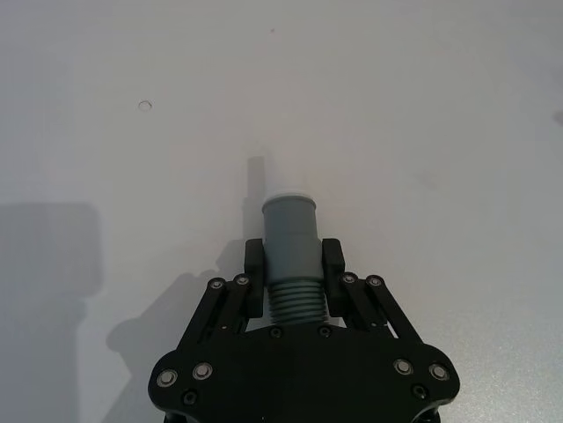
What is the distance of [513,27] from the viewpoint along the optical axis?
23.9 centimetres

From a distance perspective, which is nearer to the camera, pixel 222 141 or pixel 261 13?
pixel 222 141

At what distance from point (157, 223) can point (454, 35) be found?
0.226 meters

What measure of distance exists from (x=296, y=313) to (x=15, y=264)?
0.133 meters

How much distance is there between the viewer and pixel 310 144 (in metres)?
0.192

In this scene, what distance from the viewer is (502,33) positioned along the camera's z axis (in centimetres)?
23.6

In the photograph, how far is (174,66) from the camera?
20.9 cm

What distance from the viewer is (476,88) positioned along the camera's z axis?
217 mm

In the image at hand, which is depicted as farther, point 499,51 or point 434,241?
point 499,51

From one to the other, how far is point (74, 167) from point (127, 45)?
8.9cm

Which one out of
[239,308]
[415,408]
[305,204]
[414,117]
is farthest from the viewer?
[414,117]

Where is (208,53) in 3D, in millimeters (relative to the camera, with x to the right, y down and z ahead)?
(-45, -98, 214)

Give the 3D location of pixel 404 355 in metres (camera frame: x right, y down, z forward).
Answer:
(0.040, 0.046, 0.111)

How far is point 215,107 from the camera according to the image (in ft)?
0.649

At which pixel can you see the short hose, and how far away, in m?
(289,225), 0.166 m

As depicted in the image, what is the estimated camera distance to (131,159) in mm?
183

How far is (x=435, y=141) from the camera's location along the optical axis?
19.7cm

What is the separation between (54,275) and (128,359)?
53 millimetres
